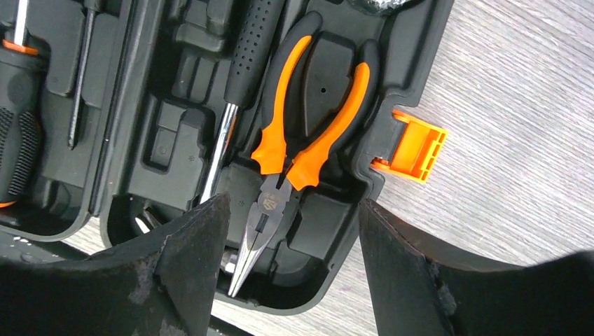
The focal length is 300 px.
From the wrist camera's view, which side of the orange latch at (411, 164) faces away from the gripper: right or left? right
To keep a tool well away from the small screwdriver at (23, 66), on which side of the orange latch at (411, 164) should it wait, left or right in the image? right
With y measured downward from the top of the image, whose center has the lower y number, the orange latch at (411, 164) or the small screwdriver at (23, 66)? the small screwdriver
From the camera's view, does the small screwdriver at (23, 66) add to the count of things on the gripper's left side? yes
